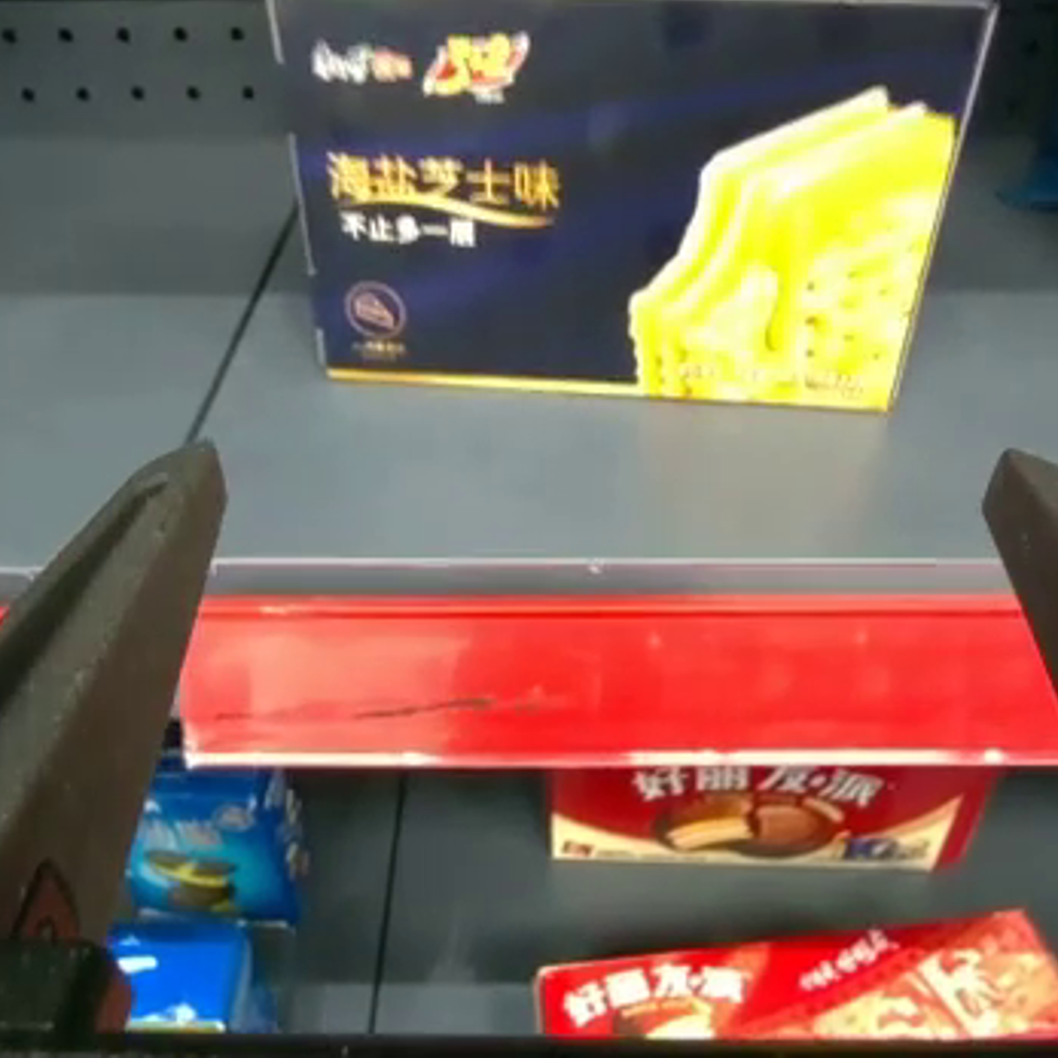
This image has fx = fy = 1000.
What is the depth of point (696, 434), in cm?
28.7
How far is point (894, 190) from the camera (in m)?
0.259
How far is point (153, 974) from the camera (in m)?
0.471
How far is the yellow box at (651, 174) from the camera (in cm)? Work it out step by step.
Physical size ≈ 17.1 cm
Edge pixels: (291, 153), (945, 192)
Size in pixels = √((945 - 291)² + (192 - 153)²) = 655 px
Depth = focal length × physical size / size in pixels = 1000 × 17.1 / 655 = 26.1 cm
